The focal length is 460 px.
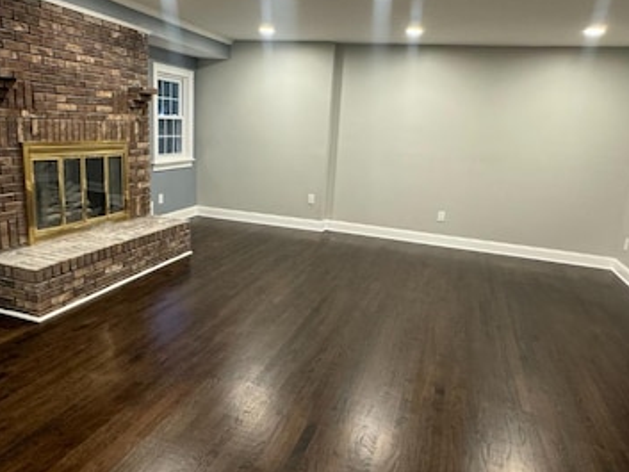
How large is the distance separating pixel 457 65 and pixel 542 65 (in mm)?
947

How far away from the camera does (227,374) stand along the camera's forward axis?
2.72 metres

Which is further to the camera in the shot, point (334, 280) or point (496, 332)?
point (334, 280)

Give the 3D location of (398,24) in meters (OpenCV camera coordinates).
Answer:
(0.82, -2.09, 4.49)

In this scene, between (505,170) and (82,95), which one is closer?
(82,95)

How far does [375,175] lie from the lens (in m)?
6.18

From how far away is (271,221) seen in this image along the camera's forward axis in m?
6.57

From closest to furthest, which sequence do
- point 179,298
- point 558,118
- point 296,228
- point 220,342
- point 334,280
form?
point 220,342 → point 179,298 → point 334,280 → point 558,118 → point 296,228

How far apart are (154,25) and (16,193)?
228 centimetres

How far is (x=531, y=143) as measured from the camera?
5.50m

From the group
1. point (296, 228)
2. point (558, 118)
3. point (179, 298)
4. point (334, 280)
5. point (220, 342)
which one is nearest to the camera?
point (220, 342)

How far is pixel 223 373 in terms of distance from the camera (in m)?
2.74

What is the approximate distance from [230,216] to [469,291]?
12.0 feet

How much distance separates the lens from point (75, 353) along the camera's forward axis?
2829mm

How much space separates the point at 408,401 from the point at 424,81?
435 centimetres

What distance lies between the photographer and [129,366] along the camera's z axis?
8.97 feet

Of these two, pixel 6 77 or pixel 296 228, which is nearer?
pixel 6 77

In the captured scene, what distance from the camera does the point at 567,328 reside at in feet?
12.3

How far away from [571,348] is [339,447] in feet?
7.04

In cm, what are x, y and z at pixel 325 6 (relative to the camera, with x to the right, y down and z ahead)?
(9, -202, 399)

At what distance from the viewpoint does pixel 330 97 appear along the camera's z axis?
19.5ft

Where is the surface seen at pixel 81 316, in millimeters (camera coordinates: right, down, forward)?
(-1715, 586, 3343)

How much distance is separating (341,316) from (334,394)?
1094 mm
